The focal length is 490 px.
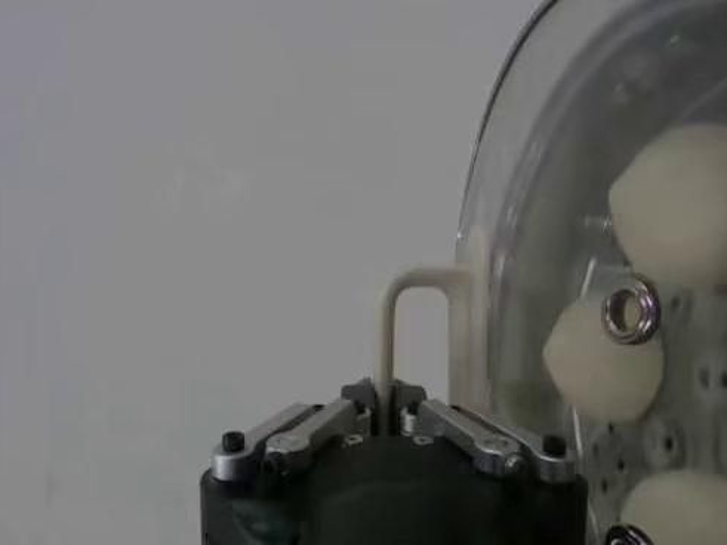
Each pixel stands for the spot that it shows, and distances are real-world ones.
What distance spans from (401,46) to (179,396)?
1.561 feet

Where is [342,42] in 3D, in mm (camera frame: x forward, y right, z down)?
(574, -25, -272)

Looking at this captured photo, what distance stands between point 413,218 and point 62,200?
1.287ft

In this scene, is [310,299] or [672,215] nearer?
[672,215]

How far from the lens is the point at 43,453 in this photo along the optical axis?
1.646 ft

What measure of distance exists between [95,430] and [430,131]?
19.69 inches

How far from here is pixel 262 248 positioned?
1.790ft

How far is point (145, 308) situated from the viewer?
525 millimetres

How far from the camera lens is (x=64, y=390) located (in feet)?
1.672

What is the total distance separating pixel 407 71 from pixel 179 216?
12.41 inches

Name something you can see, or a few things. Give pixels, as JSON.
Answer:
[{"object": "lid", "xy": [544, 222]}, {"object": "handle", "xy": [385, 335]}]

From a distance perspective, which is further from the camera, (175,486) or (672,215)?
(175,486)

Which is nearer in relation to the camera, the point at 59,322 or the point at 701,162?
the point at 701,162

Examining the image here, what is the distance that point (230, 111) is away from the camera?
0.552m

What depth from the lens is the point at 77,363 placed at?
513 millimetres

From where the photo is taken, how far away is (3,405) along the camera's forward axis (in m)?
0.503

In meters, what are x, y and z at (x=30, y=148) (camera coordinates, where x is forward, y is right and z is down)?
(0.528, -0.369, -0.137)

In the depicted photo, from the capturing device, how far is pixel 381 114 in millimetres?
574
